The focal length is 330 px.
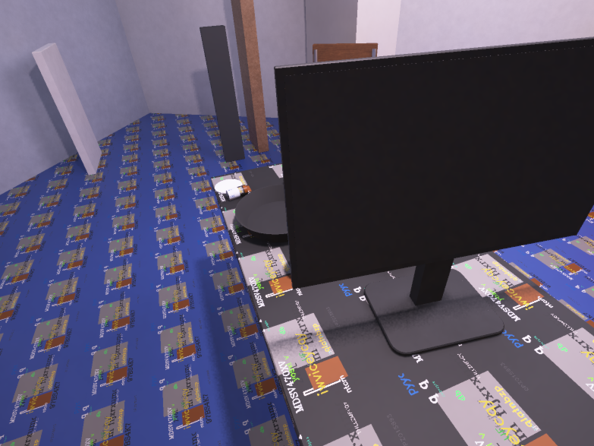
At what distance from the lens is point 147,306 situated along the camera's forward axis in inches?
60.81

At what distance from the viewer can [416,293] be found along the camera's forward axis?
2.067 feet

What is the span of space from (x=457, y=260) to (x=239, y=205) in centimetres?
56.3

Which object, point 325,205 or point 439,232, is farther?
point 439,232

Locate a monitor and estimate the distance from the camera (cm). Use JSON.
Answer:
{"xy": [436, 172], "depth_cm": 45.7}

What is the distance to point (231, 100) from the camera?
249.7 centimetres

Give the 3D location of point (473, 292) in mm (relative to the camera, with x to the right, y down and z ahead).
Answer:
(353, 140, 663)

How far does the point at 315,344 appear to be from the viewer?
59.8 centimetres

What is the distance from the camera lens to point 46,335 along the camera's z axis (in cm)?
144.2

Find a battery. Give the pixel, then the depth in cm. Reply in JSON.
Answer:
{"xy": [237, 192], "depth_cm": 99.8}

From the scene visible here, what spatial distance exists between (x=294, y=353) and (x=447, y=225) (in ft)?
1.104

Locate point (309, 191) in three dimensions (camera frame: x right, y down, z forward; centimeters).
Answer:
(1.7, -4.2, 43.2)

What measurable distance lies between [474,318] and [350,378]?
26.2 centimetres

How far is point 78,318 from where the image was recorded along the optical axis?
150.7 centimetres

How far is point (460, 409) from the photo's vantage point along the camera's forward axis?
0.497m

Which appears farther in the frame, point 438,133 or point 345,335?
point 345,335

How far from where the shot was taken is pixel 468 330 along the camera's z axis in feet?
1.947

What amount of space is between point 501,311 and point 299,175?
50.3cm

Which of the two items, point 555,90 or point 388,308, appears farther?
point 388,308
